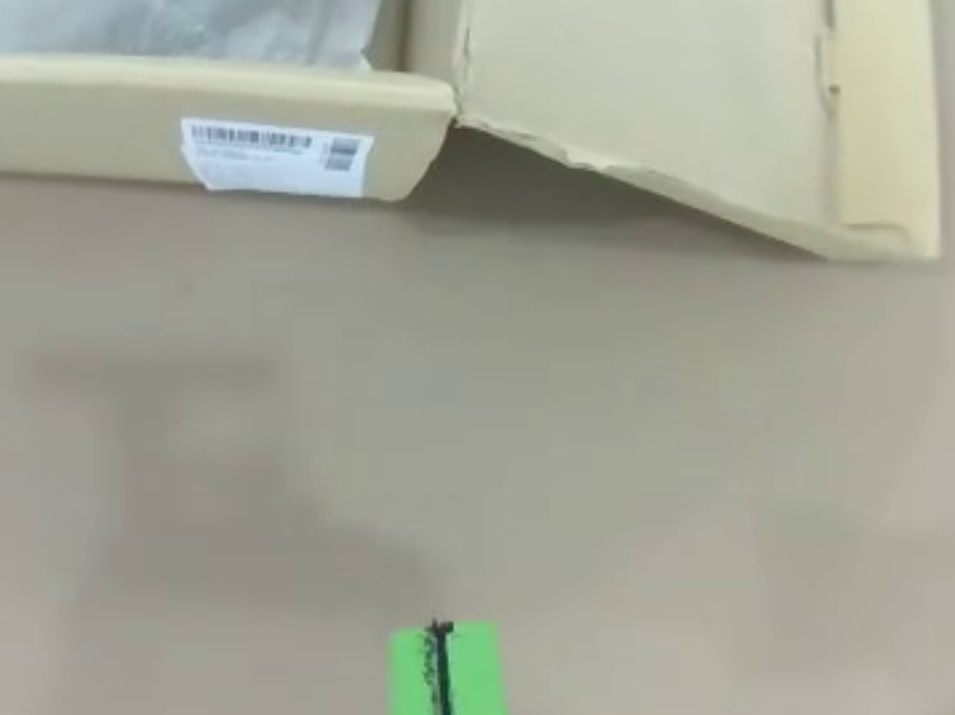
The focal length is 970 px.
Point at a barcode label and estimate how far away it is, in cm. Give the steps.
Location: (276, 153)
Opposite edges: (183, 153), (364, 165)
Size in pixels = √((364 − 183)² + (165 − 153)²) = 181 px
Actual size ≈ 5.1 cm
Distance = focal length × actual size / size in pixels = 970 × 5.1 / 181 = 27.3 cm
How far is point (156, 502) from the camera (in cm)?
32.8
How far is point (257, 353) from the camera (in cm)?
33.2
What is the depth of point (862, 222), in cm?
34.6
